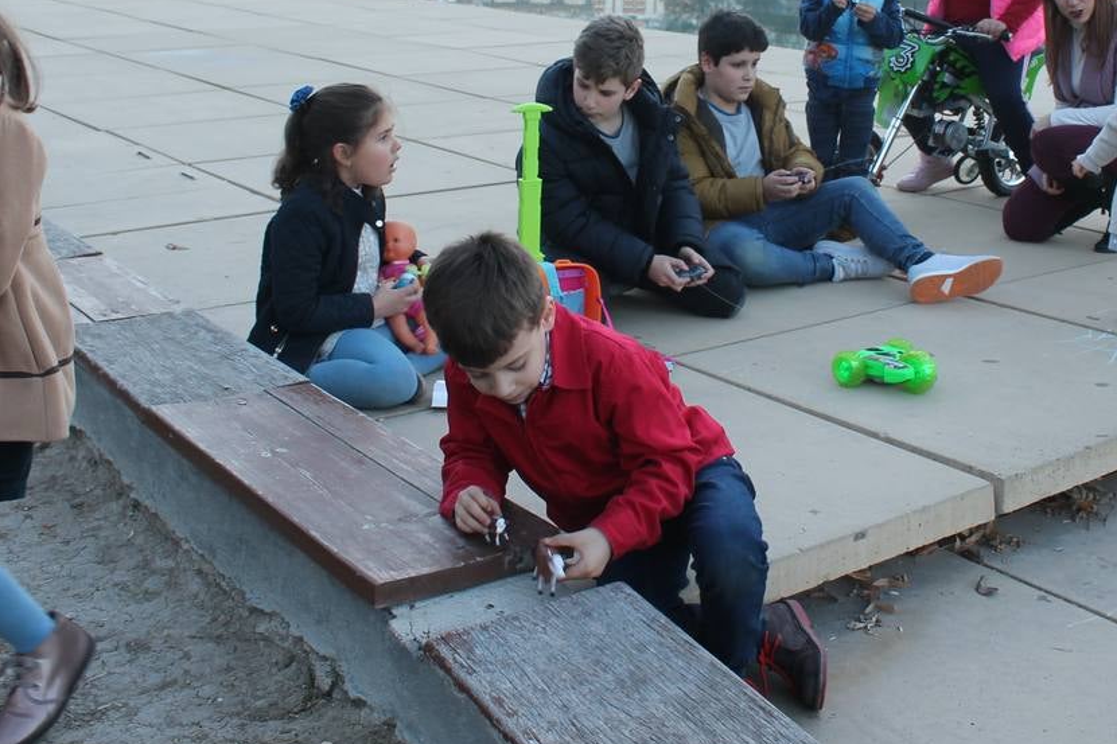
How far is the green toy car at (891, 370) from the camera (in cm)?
444.9
